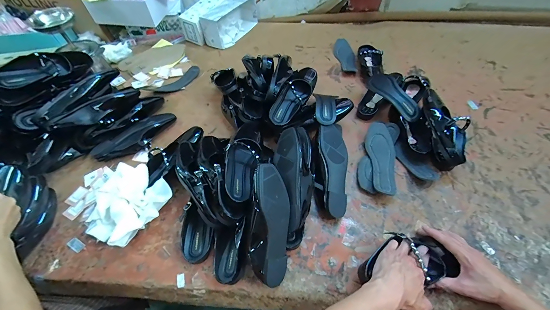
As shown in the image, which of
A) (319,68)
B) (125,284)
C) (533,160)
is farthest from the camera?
(319,68)

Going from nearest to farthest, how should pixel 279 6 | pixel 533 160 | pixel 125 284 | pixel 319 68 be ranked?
pixel 125 284
pixel 533 160
pixel 319 68
pixel 279 6

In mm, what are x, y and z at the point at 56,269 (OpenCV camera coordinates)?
(-474, 249, 515)

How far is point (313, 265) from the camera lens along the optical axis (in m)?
0.513

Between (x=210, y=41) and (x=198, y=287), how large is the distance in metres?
0.944

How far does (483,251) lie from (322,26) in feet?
3.324

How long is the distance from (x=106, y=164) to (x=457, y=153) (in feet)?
3.071

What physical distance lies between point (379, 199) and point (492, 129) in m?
0.455

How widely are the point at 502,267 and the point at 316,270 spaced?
1.271 feet

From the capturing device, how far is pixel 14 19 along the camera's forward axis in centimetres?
96.2

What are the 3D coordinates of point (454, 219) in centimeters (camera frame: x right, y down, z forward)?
(42.7, 15.2, 56.4)

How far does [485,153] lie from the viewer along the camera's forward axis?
0.664 meters

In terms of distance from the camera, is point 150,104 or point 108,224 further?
point 150,104

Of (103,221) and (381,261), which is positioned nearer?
(381,261)

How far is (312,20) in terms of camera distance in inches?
46.59

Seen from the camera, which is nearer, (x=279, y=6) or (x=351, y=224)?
(x=351, y=224)

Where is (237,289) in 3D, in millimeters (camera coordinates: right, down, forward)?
(-77, 278, 490)

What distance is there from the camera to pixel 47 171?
2.177 ft

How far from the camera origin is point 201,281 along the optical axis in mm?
495

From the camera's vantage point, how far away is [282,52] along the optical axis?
1.040 m

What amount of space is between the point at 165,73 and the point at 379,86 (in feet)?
2.524

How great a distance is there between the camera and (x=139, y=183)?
57.9 centimetres

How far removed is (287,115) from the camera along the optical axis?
0.692 metres
